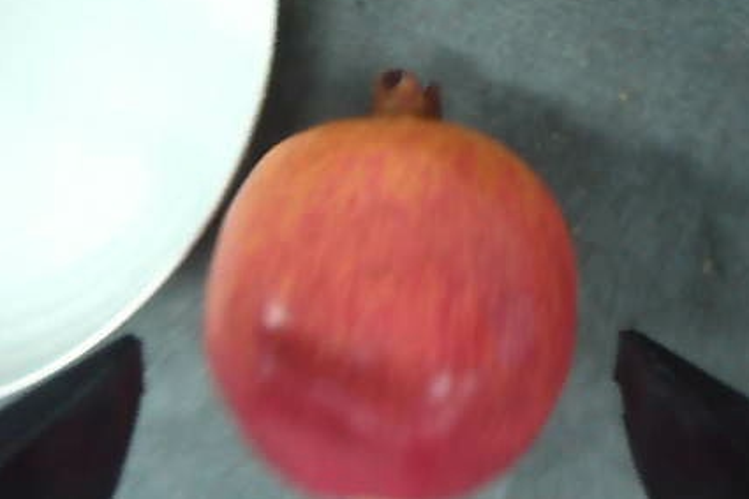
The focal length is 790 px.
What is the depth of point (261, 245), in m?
0.141
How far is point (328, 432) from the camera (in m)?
0.137
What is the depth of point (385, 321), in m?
0.132
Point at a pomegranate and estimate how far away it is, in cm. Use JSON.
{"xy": [390, 321], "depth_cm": 13.2}
